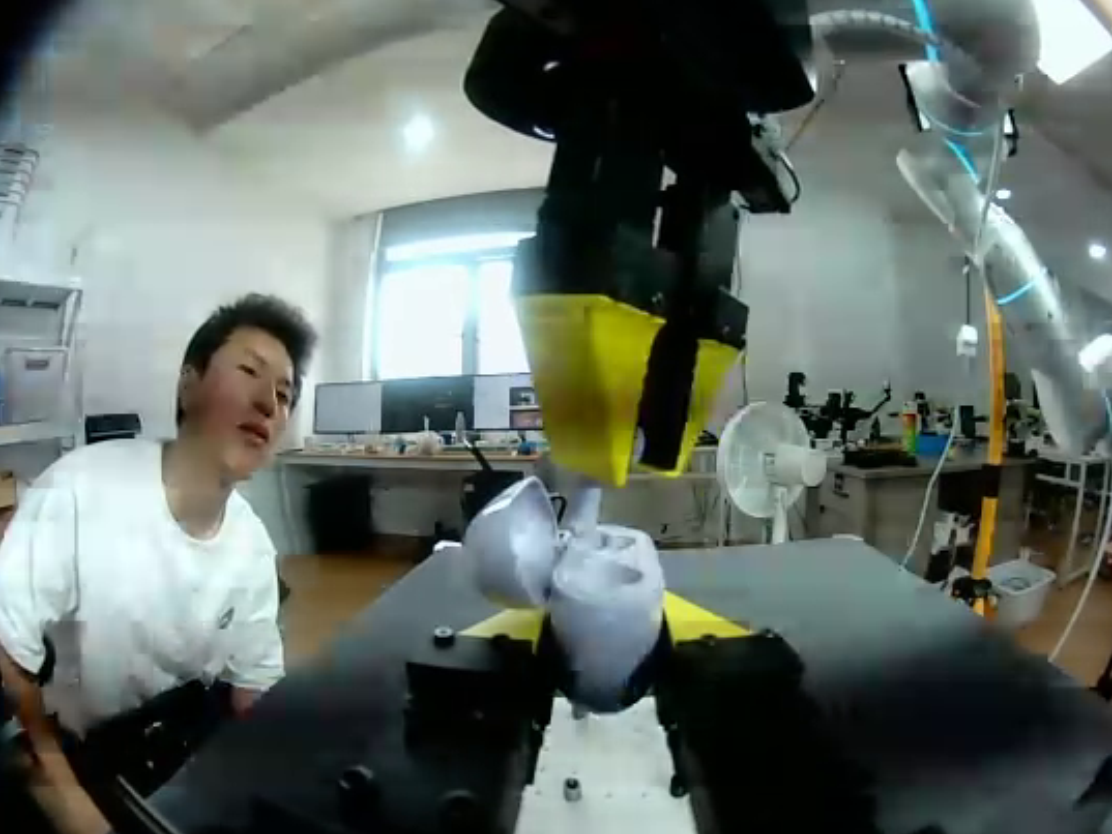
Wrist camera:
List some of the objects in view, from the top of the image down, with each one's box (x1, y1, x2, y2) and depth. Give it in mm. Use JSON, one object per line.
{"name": "computer monitor", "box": [470, 375, 543, 430], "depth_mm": 2506}
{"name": "computer monitor", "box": [381, 377, 474, 435], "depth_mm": 2508}
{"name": "computer monitor", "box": [313, 383, 381, 435], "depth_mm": 2514}
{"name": "white electric fan", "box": [716, 401, 826, 544], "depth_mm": 1131}
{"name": "blue container", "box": [915, 435, 950, 457], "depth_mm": 1543}

